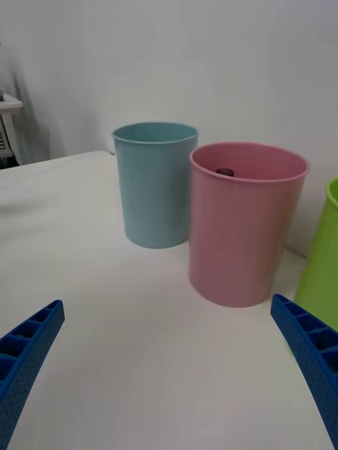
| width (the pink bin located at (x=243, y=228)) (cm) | 13.9 |
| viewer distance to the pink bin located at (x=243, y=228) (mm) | 360 |
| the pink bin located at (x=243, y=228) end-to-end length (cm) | 26.5 |
